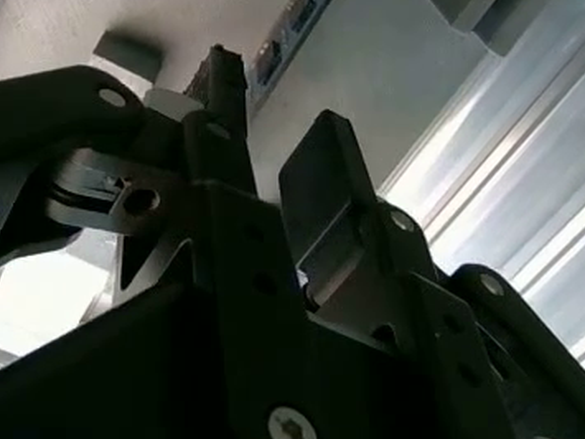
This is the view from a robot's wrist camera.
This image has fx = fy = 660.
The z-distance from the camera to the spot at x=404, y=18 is 17 cm.
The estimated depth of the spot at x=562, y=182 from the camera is 20 cm.
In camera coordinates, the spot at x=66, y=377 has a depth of 7 cm.
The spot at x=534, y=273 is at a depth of 23 cm.
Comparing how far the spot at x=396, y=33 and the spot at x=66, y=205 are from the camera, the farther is the spot at x=396, y=33.
